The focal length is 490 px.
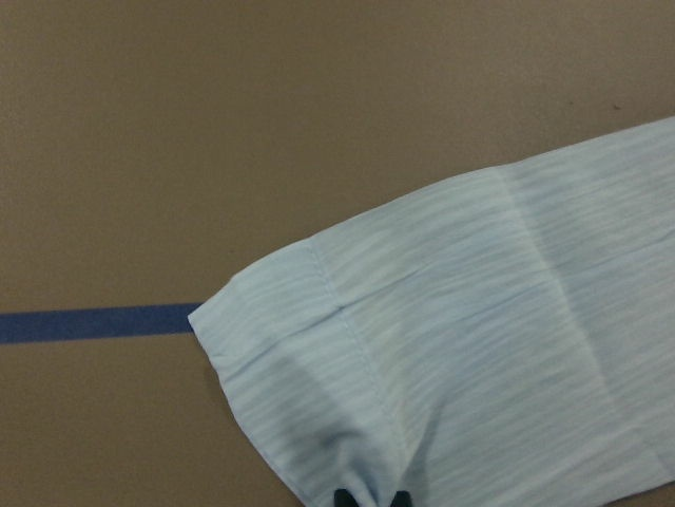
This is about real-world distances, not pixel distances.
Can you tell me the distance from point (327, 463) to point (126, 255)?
0.097 metres

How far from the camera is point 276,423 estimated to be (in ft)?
0.518

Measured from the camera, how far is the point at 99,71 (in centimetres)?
18.7

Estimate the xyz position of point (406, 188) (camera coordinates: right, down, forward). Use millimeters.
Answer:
(26, -26, 188)

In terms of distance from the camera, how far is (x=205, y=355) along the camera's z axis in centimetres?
16.2

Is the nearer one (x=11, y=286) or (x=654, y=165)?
(x=11, y=286)

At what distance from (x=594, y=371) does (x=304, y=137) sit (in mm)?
137

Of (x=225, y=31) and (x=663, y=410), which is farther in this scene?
(x=225, y=31)

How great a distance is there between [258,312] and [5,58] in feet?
0.450

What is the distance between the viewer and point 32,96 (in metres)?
0.181

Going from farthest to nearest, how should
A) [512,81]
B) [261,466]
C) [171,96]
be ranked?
[512,81]
[171,96]
[261,466]

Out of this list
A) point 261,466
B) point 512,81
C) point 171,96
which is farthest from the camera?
point 512,81

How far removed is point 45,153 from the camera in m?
0.175

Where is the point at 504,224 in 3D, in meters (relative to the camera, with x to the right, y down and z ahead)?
(0.064, -0.012, 0.189)

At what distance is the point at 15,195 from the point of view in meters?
0.170

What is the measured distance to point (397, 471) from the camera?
0.513 feet

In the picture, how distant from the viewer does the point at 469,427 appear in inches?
6.50

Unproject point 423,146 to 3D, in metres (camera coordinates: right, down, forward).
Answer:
(0.034, -0.044, 0.194)

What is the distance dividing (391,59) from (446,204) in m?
0.067

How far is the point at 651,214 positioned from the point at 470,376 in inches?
4.07

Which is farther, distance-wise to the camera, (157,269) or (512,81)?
(512,81)

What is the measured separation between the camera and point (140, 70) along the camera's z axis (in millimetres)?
189

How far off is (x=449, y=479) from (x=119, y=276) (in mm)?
129
